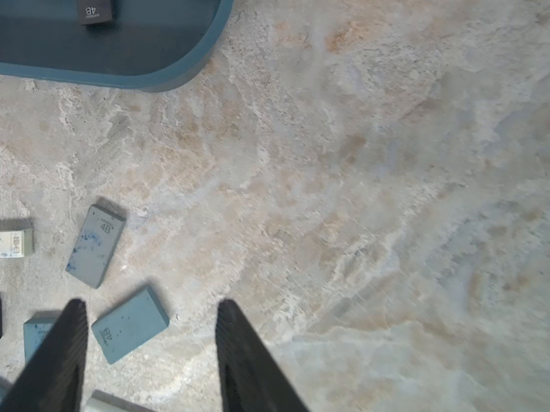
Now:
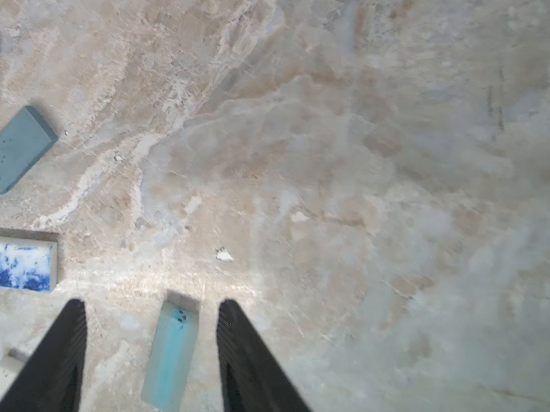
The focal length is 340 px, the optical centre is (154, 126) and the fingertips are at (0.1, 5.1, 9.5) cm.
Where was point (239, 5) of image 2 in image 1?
[355, 241]
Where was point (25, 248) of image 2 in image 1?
out of view
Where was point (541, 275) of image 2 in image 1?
out of view
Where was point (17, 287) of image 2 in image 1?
out of view
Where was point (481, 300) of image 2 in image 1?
out of view
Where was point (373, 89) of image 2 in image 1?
[485, 353]
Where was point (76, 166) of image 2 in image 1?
[183, 351]
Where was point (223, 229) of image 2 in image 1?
out of view
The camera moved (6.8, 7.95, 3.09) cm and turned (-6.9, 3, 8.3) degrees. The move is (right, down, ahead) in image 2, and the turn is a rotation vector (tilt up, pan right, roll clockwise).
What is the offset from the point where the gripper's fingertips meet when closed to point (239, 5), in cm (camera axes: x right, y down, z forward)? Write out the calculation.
In image 1: (355, 241)
Lens distortion: small, but non-square pixels can throw off triangulation
Depth ≈ 17.7 cm
Right of the camera ≈ 4.4 cm
Down from the camera ≈ -5.9 cm
Offset = (right, down, depth) - fingertips = (4.4, -5.9, 17.7) - (0.1, 5.1, 9.5) = (4.3, -11.0, 8.2) cm
Between the fingers? no
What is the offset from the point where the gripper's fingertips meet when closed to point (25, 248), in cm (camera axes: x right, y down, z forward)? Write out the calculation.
In image 1: out of view, so can't triangulate
Depth ≈ 19.1 cm
Right of the camera ≈ -7.2 cm
Down from the camera ≈ 6.4 cm
Offset = (right, down, depth) - fingertips = (-7.2, 6.4, 19.1) - (0.1, 5.1, 9.5) = (-7.3, 1.3, 9.6) cm
Between the fingers? no
